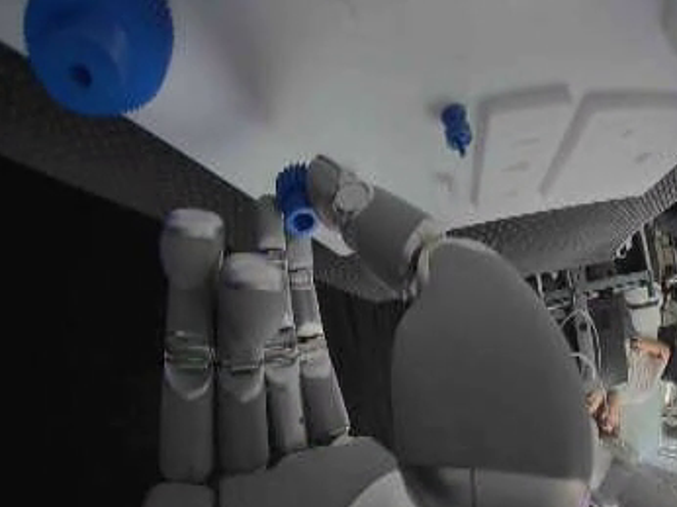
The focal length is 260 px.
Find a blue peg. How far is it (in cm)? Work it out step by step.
Position in the image: (454, 126)
Endpoints: (451, 105), (464, 156)
Apparent size = sqrt((464 - 451)^2 + (156 - 105)^2) = 53 px
Actual size: about 2.3 cm
Depth = focal length * actual size / apparent size = 260 * 2.3 / 53 = 11.3 cm
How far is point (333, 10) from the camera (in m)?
0.074
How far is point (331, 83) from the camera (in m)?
0.105
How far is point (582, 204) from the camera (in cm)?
22.4
